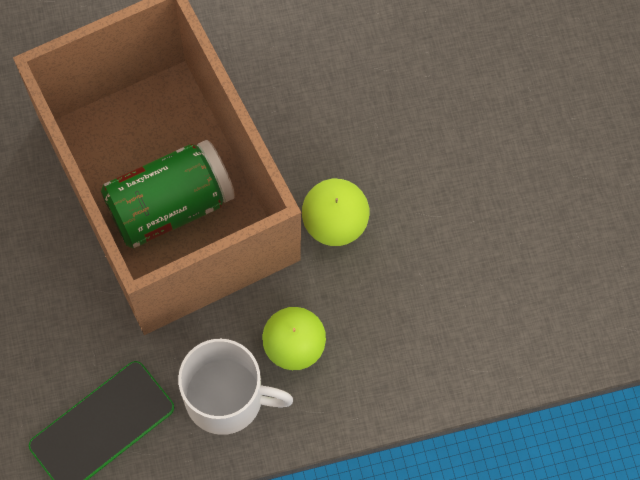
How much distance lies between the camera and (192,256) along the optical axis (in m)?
1.513

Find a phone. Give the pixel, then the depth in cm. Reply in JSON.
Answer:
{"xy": [102, 425], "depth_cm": 161.9}

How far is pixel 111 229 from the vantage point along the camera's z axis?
1696 mm

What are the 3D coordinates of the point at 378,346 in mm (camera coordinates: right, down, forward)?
(67, 122, 1661)

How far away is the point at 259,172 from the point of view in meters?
1.602

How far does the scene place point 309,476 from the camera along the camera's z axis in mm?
2266

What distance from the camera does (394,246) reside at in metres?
1.699

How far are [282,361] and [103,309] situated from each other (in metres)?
0.224

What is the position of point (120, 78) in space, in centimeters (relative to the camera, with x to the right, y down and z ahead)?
(-23.7, -19.2, 172.3)

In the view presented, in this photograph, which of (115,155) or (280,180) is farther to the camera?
(115,155)

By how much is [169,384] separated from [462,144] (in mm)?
451

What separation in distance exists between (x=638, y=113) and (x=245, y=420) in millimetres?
607

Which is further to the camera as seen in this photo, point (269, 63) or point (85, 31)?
point (269, 63)

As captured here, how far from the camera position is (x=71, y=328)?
1661 millimetres

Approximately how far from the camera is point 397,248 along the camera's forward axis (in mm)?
1698

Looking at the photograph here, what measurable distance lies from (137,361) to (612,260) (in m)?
0.563

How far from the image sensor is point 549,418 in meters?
2.301

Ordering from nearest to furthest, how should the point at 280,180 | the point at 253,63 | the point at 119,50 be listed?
the point at 280,180 → the point at 119,50 → the point at 253,63
